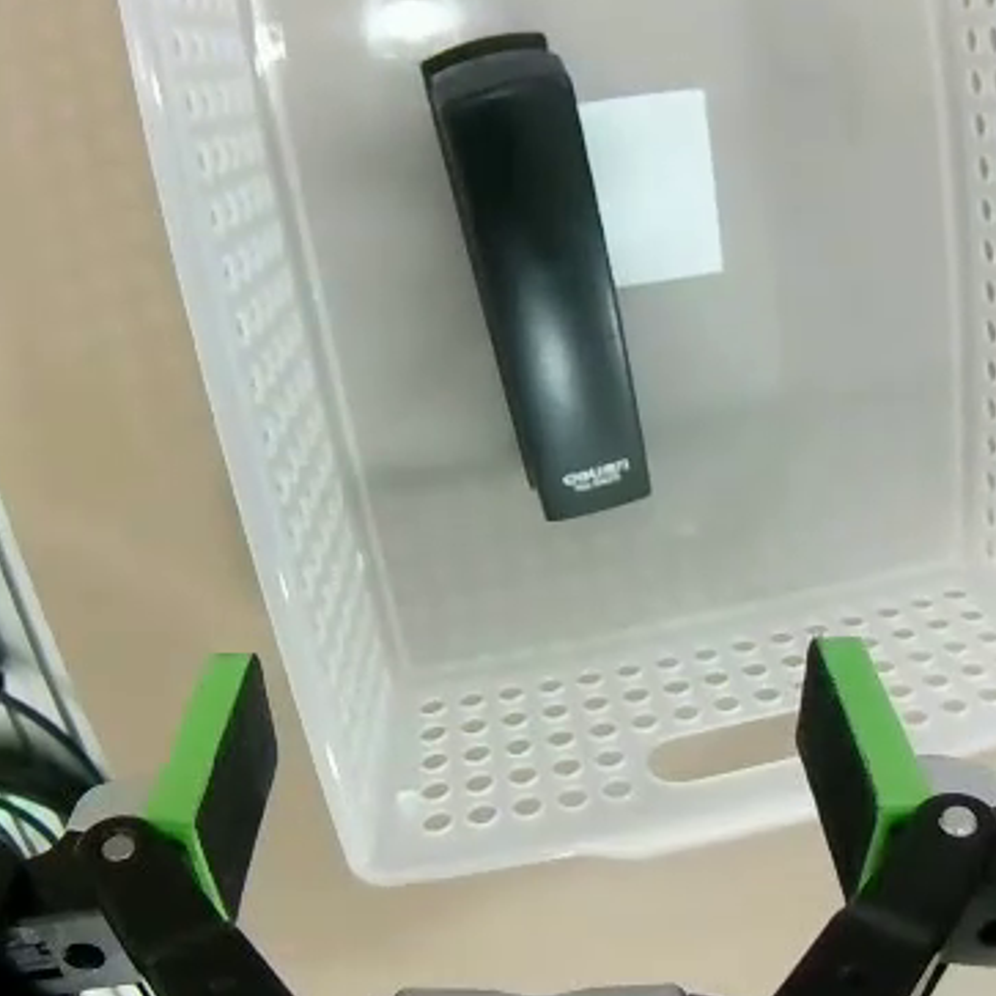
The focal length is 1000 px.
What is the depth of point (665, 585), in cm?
29.6
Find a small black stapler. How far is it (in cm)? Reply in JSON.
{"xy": [539, 275], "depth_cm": 21.8}
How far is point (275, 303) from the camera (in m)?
0.23
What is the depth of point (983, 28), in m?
0.24
